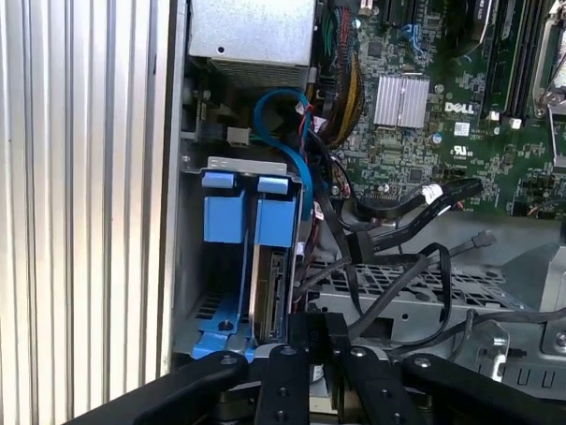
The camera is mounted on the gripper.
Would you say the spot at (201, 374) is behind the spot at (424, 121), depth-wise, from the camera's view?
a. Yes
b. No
b
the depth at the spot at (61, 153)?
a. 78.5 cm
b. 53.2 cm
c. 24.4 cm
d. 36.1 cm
d
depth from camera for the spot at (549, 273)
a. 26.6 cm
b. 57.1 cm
a
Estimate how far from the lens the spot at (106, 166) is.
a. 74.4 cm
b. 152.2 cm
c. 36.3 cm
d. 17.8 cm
c
